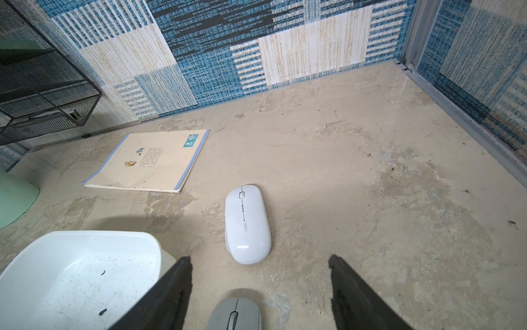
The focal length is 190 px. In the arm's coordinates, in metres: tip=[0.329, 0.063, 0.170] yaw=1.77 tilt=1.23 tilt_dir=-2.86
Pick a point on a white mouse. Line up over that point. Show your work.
White mouse: at (247, 233)
Going straight down, the gripper lands at: (294, 314)
Error right in the image ≈ -0.048 m
Error up in the image ≈ 0.078 m
Image right, in the arm's axes = (cos(yaw), sin(yaw)) = (cos(1.77), sin(1.77)) = (-0.198, 0.980)
Image up, in the arm's axes = (-sin(yaw), cos(yaw)) = (-0.980, -0.198)
Move = error right × image right + error up × image up = -0.048 × (-0.198, 0.980) + 0.078 × (-0.980, -0.198) = (-0.067, -0.062) m
New position = tip + move = (0.329, 0.063) + (-0.067, -0.062) = (0.262, 0.001) m
Length of the move = √((-0.067)² + (-0.062)²) = 0.091 m
Lined up before moving (within 0.02 m)? 0.091 ≥ 0.02, so no
